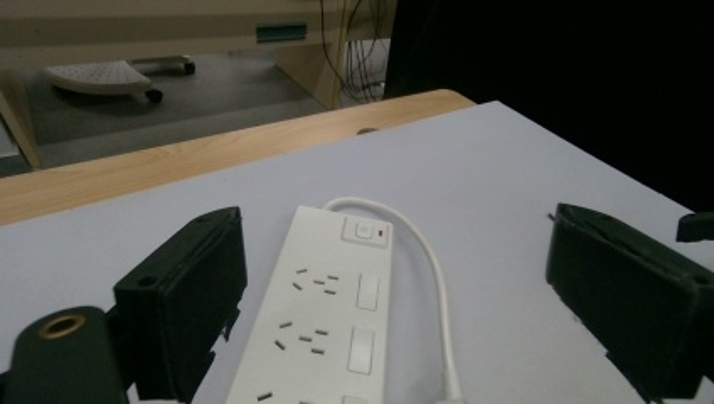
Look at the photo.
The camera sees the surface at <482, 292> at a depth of 30.7 centimetres.
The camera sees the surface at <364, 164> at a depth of 41.9 centimetres.
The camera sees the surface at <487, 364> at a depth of 25.9 centimetres.
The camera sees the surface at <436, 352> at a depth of 26.0 centimetres.
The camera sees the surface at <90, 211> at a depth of 30.8 centimetres.
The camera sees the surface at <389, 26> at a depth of 163.7 centimetres.
